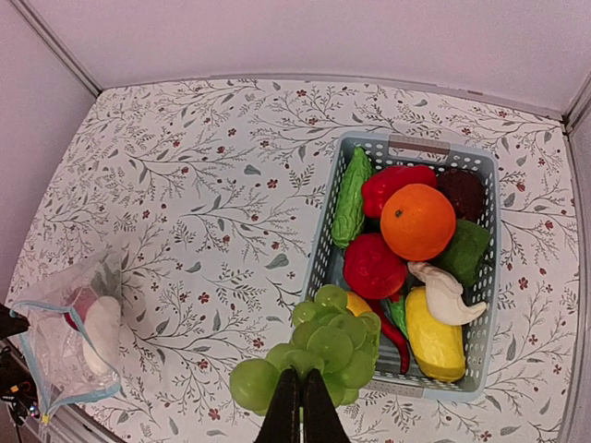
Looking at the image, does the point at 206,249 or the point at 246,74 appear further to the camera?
the point at 246,74

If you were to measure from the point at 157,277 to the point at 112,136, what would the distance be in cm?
39.2

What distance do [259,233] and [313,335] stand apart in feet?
1.166

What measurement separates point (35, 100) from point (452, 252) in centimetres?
95.0

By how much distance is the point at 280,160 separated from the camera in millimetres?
498

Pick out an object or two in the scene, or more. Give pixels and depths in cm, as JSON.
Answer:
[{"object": "grapes", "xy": [319, 352], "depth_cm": 10.3}, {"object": "basket", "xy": [323, 250], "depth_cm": 37.3}]

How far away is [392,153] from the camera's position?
1.294ft

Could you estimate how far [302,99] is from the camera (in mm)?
543

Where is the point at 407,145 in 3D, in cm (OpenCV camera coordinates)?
(14.0, -9.4, 37.5)

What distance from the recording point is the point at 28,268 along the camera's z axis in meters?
0.542

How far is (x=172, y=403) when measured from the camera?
0.378m

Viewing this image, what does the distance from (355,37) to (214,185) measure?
351 millimetres

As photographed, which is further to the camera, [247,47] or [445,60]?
[247,47]

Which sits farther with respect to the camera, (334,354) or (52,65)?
(52,65)

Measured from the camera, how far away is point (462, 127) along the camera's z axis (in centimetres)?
45.7

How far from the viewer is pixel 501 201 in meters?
0.397

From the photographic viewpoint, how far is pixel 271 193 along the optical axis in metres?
0.477

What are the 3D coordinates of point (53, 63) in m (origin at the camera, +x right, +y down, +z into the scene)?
(-0.657, -0.423, 0.599)
